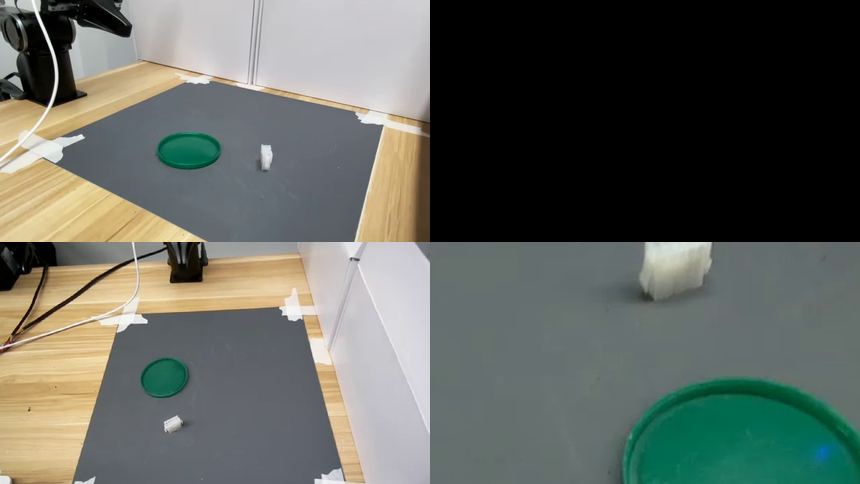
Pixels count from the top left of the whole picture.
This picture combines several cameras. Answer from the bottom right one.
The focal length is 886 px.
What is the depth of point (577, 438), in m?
0.323
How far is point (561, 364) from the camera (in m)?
0.346
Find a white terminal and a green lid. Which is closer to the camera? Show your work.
White terminal: at (676, 263), depth: about 35.6 cm
Green lid: at (749, 483), depth: about 30.4 cm
Depths: 30.4 < 35.6
Closer: green lid
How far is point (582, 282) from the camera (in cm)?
37.5
